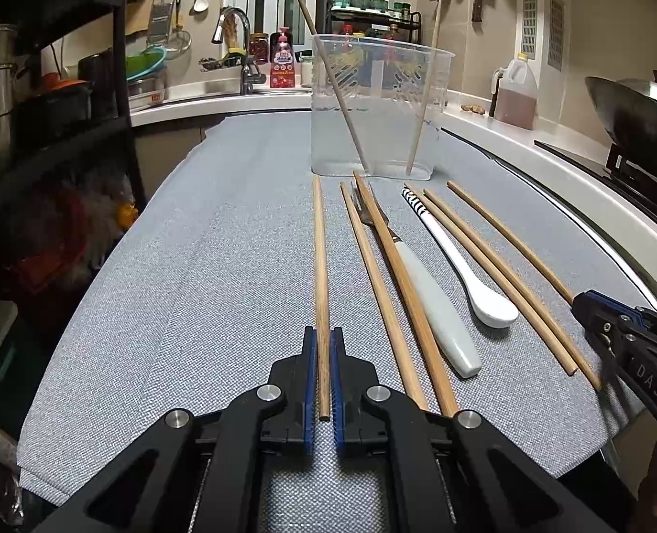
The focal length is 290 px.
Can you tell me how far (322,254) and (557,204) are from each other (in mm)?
327

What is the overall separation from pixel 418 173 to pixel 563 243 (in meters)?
0.181

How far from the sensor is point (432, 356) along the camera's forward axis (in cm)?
11.9

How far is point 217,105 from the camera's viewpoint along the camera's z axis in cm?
64.6

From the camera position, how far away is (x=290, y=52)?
0.972m

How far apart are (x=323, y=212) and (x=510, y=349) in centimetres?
17.0

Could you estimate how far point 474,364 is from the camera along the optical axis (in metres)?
0.113

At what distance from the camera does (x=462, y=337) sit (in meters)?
0.124

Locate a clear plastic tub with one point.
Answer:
(379, 104)

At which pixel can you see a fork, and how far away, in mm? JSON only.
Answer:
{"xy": [417, 279], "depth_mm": 156}

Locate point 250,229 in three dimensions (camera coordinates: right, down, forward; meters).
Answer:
(-0.057, -0.027, 0.209)

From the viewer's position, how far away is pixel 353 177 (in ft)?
1.002

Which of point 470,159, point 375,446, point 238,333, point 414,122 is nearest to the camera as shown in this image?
point 375,446

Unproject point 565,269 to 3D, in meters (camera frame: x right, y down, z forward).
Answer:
(0.200, 0.003, 0.187)

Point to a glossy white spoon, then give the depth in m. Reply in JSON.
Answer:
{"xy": [490, 306], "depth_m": 0.135}

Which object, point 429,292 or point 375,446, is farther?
point 429,292

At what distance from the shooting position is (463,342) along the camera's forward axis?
12.2 centimetres

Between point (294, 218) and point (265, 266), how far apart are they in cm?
6.2

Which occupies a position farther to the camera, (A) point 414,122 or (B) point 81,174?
(B) point 81,174

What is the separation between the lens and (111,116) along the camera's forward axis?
0.607 meters

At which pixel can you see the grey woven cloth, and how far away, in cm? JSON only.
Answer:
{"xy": [190, 286], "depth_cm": 15.5}
